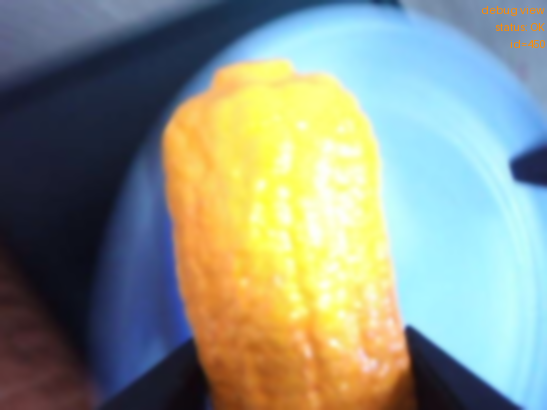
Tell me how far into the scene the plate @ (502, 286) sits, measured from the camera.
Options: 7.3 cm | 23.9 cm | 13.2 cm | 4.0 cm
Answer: 23.9 cm
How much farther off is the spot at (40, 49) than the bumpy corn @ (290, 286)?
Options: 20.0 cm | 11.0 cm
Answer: 20.0 cm
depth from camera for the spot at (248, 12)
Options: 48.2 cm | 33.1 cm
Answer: 33.1 cm
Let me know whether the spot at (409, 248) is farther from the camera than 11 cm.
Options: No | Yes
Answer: Yes
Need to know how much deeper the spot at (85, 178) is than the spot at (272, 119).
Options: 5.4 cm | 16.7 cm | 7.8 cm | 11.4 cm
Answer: 16.7 cm
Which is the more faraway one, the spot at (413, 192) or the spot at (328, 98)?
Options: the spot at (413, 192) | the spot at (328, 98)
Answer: the spot at (413, 192)
